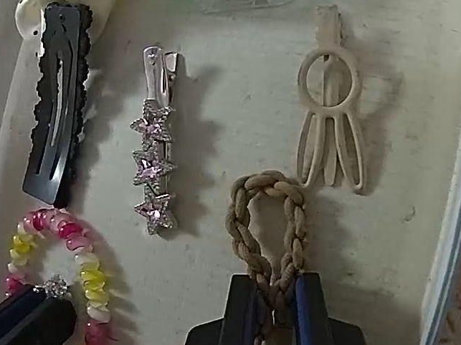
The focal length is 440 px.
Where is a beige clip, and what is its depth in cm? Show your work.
Location: (340, 105)
Edges: (300, 99), (357, 99)
Size in pixels = 357 - 300 = 57 px
Real size ≈ 1.7 cm
Distance = focal length × real size / size in pixels = 440 × 1.7 / 57 = 13.1 cm
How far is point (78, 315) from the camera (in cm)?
15.8
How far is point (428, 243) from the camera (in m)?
0.117
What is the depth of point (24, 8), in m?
0.165
